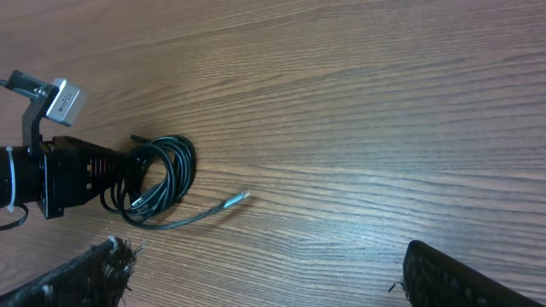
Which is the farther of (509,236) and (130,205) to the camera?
(130,205)

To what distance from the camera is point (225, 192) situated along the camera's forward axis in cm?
31.3

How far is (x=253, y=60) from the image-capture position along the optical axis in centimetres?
37.3

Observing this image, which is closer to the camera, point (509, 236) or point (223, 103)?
point (509, 236)

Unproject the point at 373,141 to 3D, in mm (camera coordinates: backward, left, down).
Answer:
(-277, -103, -11)

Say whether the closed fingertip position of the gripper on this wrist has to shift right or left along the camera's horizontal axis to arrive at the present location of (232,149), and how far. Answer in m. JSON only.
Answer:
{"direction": "left", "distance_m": 0.045}

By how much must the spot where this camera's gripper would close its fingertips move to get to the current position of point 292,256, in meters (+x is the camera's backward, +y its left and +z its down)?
(-0.168, -0.021, 0.064)

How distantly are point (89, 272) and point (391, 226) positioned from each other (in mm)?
233

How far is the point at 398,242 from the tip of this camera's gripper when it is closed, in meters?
0.18

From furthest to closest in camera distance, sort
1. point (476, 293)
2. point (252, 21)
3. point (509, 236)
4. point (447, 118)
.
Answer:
point (252, 21) → point (447, 118) → point (509, 236) → point (476, 293)

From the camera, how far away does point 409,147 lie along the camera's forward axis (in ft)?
0.86

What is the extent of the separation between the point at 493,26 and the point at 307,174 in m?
0.24

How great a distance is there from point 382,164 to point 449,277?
0.20 meters

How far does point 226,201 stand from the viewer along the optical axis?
0.31 meters

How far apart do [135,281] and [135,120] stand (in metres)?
0.22

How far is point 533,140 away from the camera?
0.755 ft

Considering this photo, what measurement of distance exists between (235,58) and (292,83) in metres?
0.10

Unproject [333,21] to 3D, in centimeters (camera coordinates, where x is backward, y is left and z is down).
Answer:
(-35.0, -8.0, -16.6)

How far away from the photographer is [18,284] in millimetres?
371

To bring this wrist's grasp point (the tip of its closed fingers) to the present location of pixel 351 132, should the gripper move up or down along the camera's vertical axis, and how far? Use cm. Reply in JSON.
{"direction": "up", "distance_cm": 5.5}

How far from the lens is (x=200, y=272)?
28.9cm

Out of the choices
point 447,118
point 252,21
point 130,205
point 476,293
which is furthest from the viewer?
point 252,21

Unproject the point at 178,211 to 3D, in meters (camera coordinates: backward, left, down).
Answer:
(-0.325, 0.108, 0.069)

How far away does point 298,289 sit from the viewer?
250mm

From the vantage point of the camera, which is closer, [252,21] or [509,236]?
[509,236]

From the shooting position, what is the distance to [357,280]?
23.7 centimetres

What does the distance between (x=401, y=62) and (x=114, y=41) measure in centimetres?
49.4
